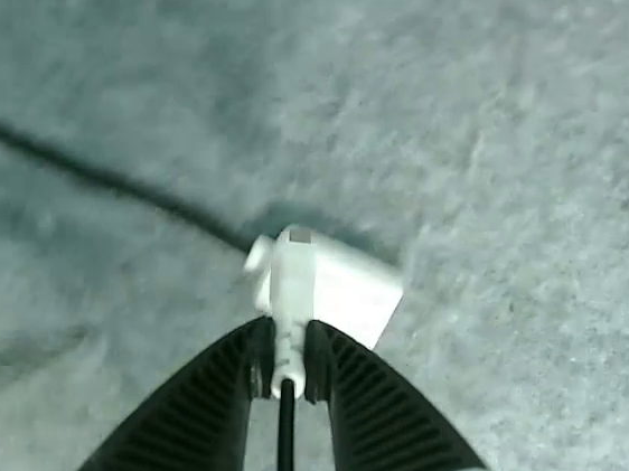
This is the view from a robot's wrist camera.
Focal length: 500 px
measured distance the grey felt counter at (541,140) to the white plug at (334,286) (cm): 9.2
distance from camera to the white plug at (334,286) (cm): 18.8
depth to the grey felt counter at (541,140) (cm): 18.1
range the spot at pixel (594,182) to the spot at pixel (330,267) (cm): 10.3
